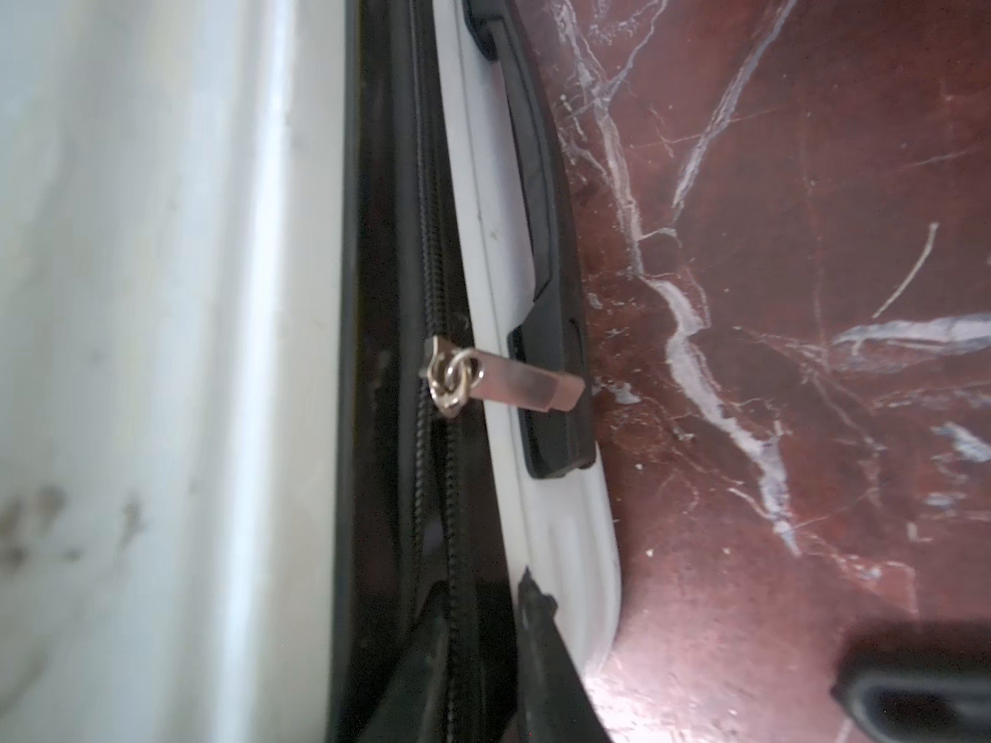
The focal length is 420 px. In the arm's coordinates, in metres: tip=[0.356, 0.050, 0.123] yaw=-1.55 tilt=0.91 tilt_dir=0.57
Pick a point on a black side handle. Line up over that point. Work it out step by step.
Black side handle: at (912, 700)
Spot straight below the gripper: (623, 550)
Gap right in the image ≈ 0.083 m
Gap up in the image ≈ -0.031 m
Image right, in the arm's axes = (cos(yaw), sin(yaw)) = (cos(-1.55), sin(-1.55)) = (0.021, -1.000)
Image up, in the arm's axes = (-sin(yaw), cos(yaw)) = (1.000, 0.021)
Move = gap right · image right + gap up · image up = 0.083 · (0.021, -1.000) + (-0.031) · (1.000, 0.021) = (-0.029, -0.084) m
Target = tip + move = (0.356, 0.050) + (-0.029, -0.084) = (0.327, -0.034) m
Distance to move = √((-0.029)² + (-0.084)²) = 0.089 m
Lined up already (within 0.02 m)? 0.089 ≥ 0.02, so no
